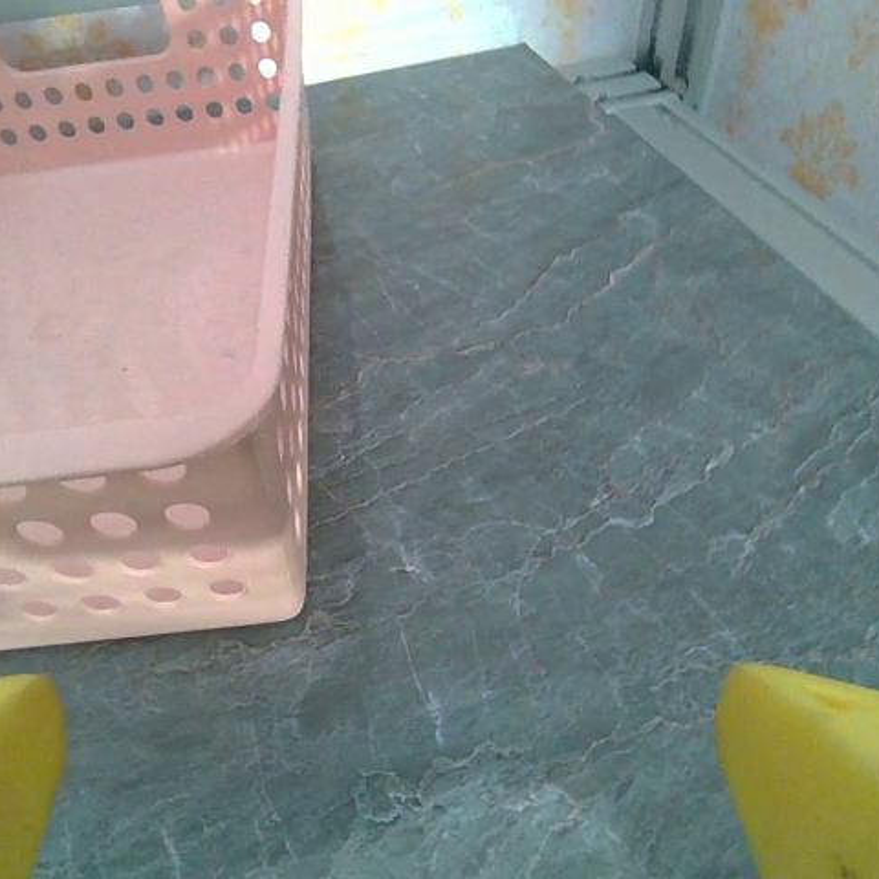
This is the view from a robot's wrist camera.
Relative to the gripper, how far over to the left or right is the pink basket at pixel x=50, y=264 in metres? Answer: Left: 0.141 m.
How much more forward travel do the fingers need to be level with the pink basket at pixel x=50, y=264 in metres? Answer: 0.231 m.
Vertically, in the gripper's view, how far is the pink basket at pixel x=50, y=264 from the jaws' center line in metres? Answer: Up: 0.006 m.
